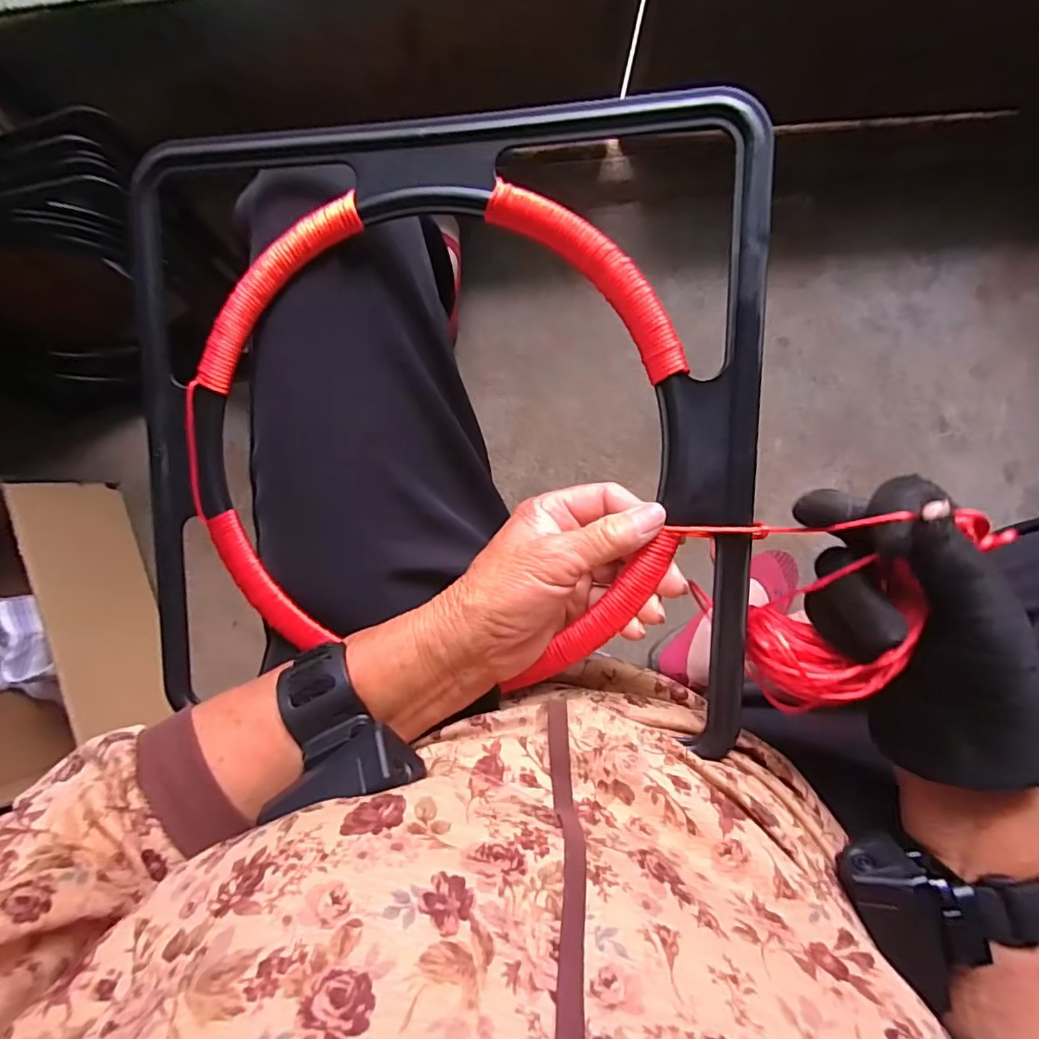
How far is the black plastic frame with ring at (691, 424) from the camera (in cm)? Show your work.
Opposite edges: (712, 86), (712, 761)
Real span ≈ 36.4 cm
Apparent span = 761 - 86 = 675 px
Focal length ≈ 550 px
Depth = focal length * real span / apparent span = 550 * 36.4 / 675 = 29.7 cm
